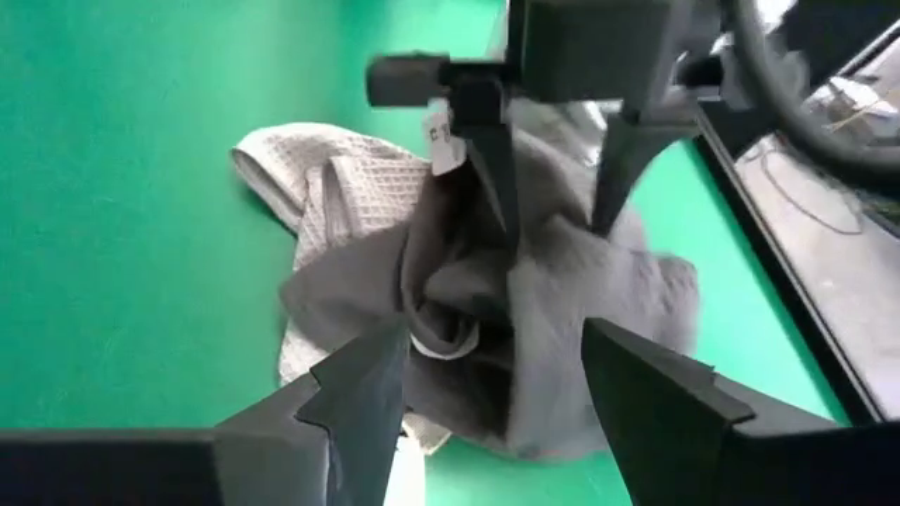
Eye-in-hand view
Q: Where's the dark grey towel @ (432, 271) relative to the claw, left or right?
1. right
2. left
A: 2.
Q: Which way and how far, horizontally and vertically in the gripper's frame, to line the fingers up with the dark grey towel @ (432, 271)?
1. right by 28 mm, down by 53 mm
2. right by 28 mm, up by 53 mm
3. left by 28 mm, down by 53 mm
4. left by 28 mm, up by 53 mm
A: 3.
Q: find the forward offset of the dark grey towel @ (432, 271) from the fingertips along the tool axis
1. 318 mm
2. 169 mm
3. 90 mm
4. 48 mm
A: 2.
